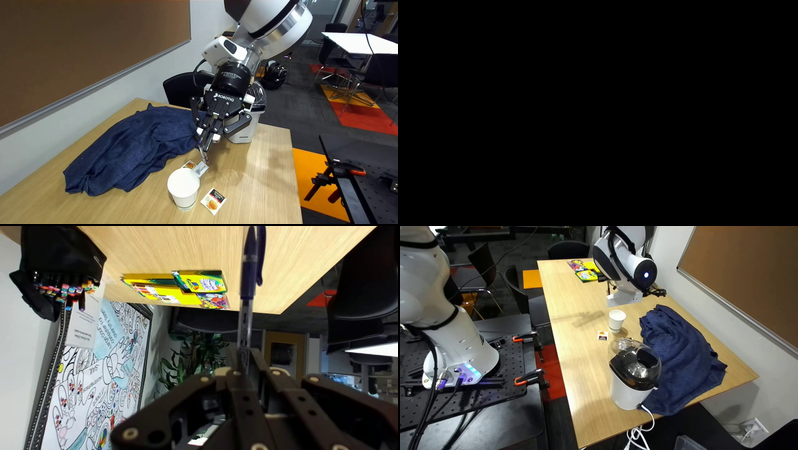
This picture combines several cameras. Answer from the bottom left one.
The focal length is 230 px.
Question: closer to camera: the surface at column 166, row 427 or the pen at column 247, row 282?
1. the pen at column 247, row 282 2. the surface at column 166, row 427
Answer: 2

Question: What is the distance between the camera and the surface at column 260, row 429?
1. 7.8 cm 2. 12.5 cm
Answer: 1

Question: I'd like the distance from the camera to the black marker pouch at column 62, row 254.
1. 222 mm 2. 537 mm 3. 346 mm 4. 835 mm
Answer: 2

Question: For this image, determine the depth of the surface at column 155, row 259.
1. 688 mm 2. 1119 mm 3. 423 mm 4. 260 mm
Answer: 1

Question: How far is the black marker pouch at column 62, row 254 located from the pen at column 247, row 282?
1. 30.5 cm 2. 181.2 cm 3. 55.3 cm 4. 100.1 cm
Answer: 3

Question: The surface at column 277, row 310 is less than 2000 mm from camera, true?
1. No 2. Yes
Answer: 2

